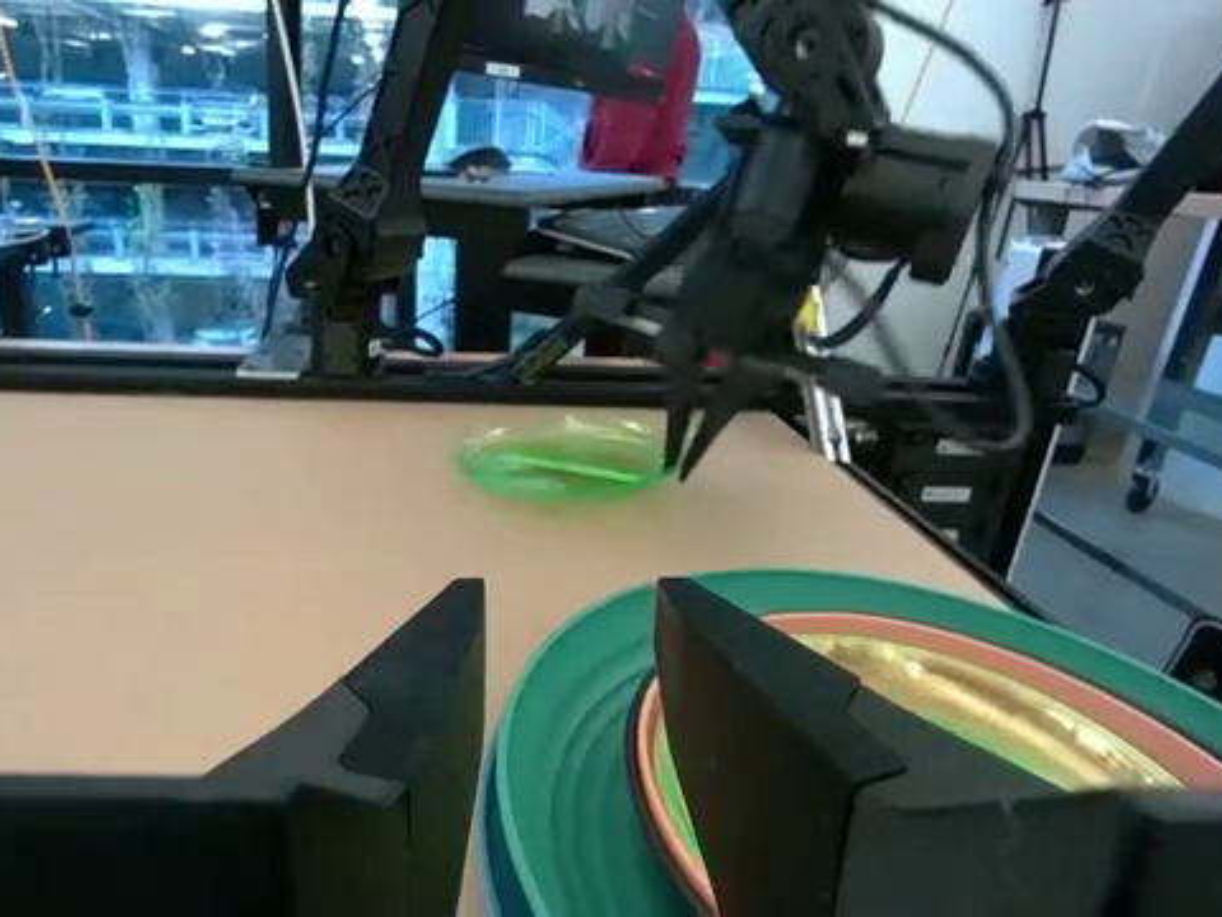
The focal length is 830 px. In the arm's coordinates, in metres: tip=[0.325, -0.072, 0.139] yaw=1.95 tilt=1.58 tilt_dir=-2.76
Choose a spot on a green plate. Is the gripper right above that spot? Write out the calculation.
Green plate: pixel (581, 867)
Going straight down, the gripper lands: below the image
Error right in the image ≈ 0.024 m
Error up in the image ≈ 0.079 m
Image right, in the arm's axes = (cos(yaw), sin(yaw)) = (cos(1.95), sin(1.95)) = (-0.370, 0.929)
Image up, in the arm's axes = (-sin(yaw), cos(yaw)) = (-0.929, -0.370)
Move = error right × image right + error up × image up = 0.024 × (-0.370, 0.929) + 0.079 × (-0.929, -0.370) = (-0.082, -0.007) m
Goal = tip + move = (0.325, -0.072) + (-0.082, -0.007) = (0.243, -0.079) m
Length of the move = √((-0.082)² + (-0.007)²) = 0.082 m
Lined up (within 0.02 m)? 0.082 ≥ 0.02, so no
